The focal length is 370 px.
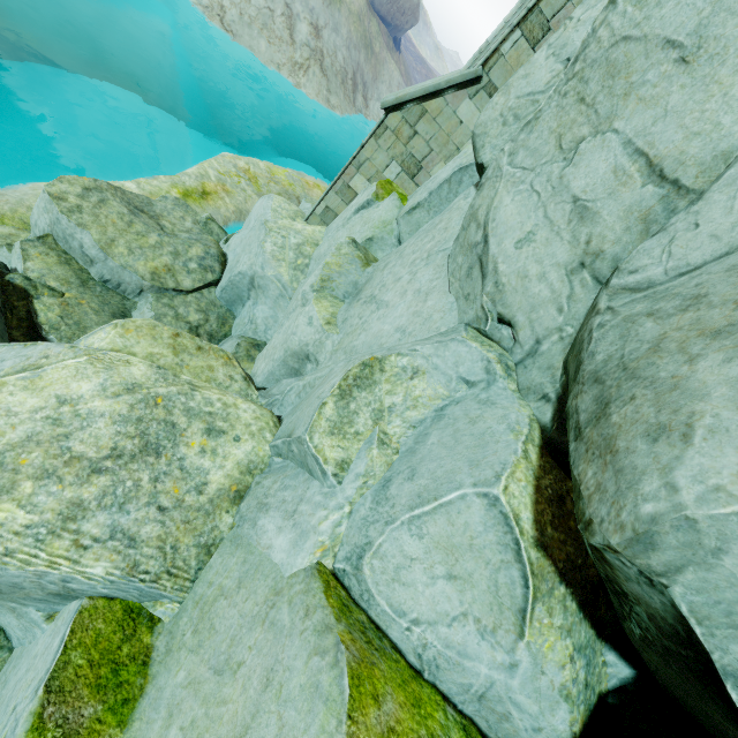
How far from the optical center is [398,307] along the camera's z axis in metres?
4.41

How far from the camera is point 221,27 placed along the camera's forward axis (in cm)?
2448

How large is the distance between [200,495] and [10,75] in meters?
22.0

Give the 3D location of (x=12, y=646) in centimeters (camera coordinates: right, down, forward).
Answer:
(-269, 209, 278)

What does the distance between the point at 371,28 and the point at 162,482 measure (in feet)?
147

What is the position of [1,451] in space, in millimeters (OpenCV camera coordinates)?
(-2239, 503, 2250)

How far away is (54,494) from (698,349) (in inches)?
134

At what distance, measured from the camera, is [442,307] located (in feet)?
12.5

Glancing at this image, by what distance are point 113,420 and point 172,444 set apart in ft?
1.44

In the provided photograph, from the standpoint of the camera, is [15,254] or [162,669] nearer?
[162,669]

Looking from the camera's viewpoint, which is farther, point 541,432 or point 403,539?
point 541,432

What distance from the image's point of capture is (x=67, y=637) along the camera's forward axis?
87.1 inches

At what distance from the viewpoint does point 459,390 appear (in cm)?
296

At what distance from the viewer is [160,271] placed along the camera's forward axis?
765 centimetres

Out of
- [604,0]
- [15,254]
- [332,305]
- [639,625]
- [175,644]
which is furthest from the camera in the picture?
[15,254]

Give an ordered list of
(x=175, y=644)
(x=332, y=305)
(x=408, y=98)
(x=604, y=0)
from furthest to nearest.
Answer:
(x=408, y=98)
(x=332, y=305)
(x=604, y=0)
(x=175, y=644)

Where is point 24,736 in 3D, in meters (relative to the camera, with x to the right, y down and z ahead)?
(-1.77, 1.89, 1.90)

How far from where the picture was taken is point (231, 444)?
124 inches

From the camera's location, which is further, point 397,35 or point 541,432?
point 397,35

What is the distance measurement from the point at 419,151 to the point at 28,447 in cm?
919

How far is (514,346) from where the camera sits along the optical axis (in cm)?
306

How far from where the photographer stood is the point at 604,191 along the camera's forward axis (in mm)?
2568

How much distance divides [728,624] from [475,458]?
1306 mm
